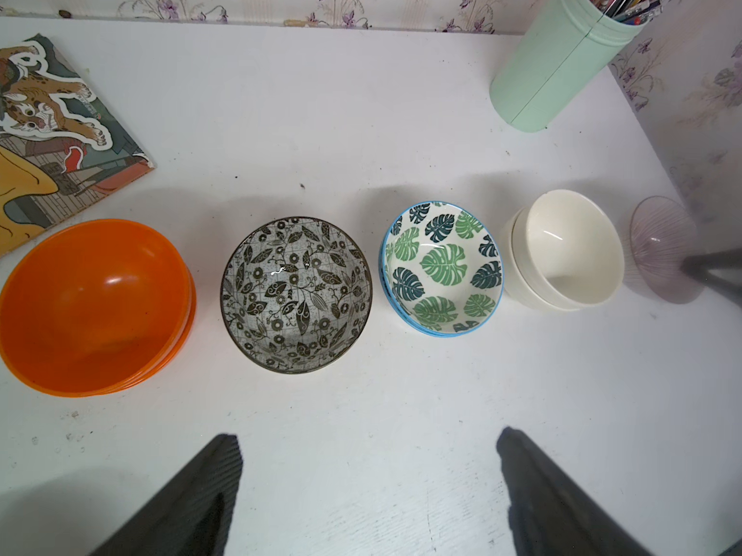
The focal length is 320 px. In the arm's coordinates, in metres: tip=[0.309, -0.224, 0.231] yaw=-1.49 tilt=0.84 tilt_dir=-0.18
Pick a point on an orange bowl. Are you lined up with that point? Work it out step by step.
Orange bowl: at (96, 300)
Where the gripper would land if it went straight down: (304, 404)
Offset right in the picture: about -0.167 m
Offset up in the picture: about 0.076 m
Picture right, in the arm's axes = (cos(yaw), sin(yaw)) = (cos(-1.49), sin(-1.49)) = (0.081, -0.997)
Picture up, in the arm's axes = (-sin(yaw), cos(yaw)) = (0.997, 0.081)
Move = offset right * picture right + offset up * picture up = -0.167 * (0.081, -0.997) + 0.076 * (0.997, 0.081) = (0.062, 0.173) m
New position = tip + move = (0.309, -0.224) + (0.062, 0.173) = (0.371, -0.051) m
Length of the move = sqrt(0.062^2 + 0.173^2) = 0.184 m
Lined up (within 0.02 m)? 0.184 >= 0.02, so no
